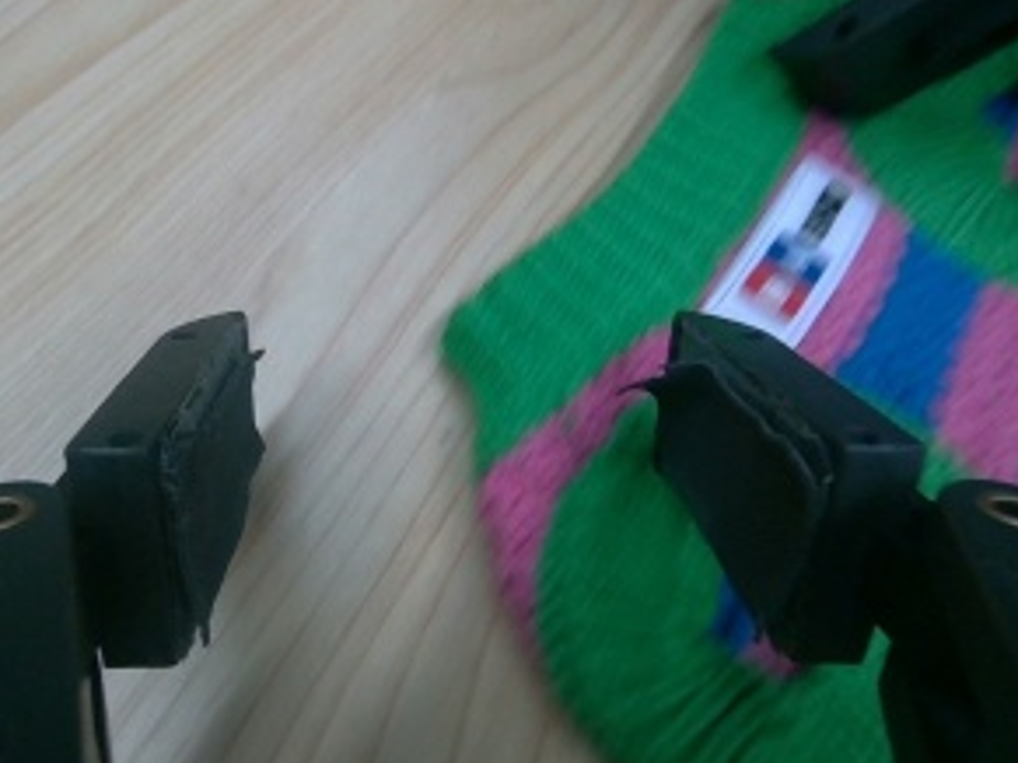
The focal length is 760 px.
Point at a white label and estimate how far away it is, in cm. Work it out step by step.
Position in the image: (785, 274)
Opposite edges: (757, 229), (839, 284)
Apparent size = sqrt((839 - 757)^2 + (284 - 229)^2) = 99 px
True size: about 1.5 cm
Depth = focal length * true size / apparent size = 760 * 1.5 / 99 = 11.5 cm
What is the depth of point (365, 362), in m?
0.12
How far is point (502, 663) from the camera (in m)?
0.10
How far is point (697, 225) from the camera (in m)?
0.13
